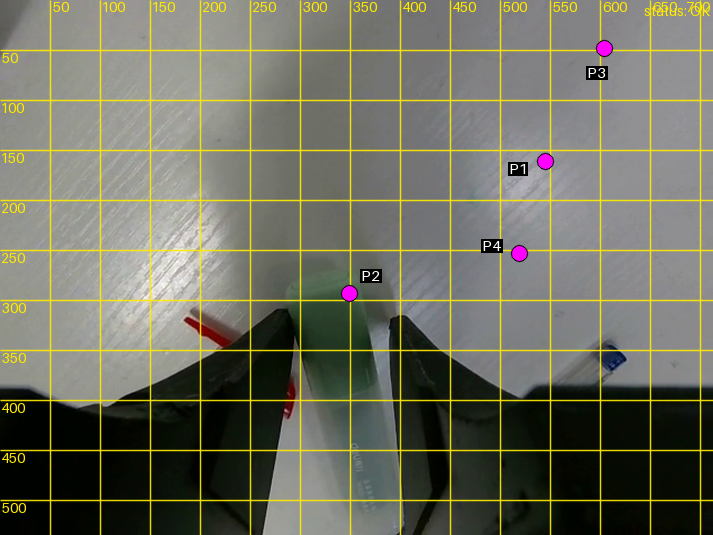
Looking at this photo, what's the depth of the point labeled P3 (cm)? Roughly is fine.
13 cm
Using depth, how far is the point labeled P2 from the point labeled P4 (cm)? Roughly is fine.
6 cm
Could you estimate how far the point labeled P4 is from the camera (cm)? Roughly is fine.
15 cm
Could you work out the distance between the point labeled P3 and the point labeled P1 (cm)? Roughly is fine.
4 cm
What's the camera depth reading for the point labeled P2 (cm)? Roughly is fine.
13 cm
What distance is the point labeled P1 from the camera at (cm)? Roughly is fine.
14 cm
